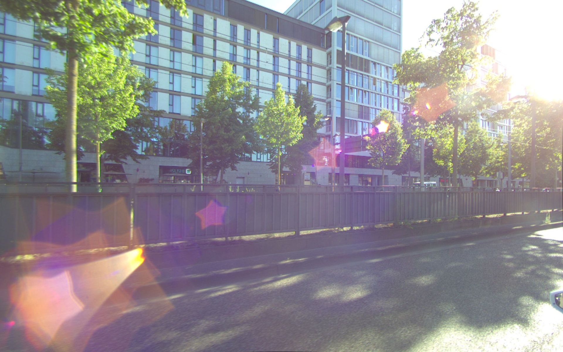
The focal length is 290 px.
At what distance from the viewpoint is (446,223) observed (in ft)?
26.0

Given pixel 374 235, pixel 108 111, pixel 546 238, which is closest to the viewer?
pixel 374 235

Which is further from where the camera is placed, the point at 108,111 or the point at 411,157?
the point at 411,157

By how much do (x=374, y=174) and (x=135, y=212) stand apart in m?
60.5

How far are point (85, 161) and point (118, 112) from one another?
25.5 metres

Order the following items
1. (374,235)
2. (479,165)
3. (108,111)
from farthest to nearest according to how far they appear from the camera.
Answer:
(479,165) → (108,111) → (374,235)

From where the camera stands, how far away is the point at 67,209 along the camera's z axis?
3.73 metres

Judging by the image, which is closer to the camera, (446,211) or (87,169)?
(446,211)

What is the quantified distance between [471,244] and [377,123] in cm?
1847

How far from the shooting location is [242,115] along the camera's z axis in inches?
1169

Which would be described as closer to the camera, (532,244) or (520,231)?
(532,244)

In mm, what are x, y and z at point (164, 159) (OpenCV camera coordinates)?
(-15949, -2435, 38727)

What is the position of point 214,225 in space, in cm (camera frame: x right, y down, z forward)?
(-114, 75, 475)

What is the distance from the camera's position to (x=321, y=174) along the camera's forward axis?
5238 cm

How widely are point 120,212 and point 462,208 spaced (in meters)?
8.98

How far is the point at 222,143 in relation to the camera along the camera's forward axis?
26165 mm

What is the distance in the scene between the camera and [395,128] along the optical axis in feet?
77.1

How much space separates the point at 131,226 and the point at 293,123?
14.5 metres

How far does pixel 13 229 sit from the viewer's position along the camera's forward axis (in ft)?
11.3

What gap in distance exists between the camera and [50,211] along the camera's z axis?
369 centimetres

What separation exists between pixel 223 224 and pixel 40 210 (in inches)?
93.9

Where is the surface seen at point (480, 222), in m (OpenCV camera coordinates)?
(6.07, 1.32, 8.91)

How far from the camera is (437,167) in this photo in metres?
48.8
